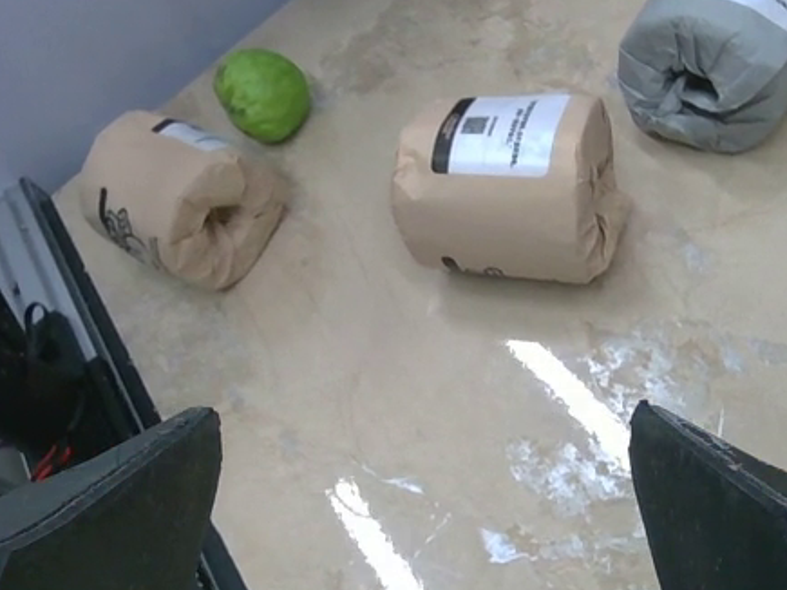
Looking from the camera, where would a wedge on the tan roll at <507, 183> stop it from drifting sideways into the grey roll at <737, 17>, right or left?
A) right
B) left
A) right
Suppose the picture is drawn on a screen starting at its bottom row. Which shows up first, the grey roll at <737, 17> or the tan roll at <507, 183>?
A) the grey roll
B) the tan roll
B) the tan roll
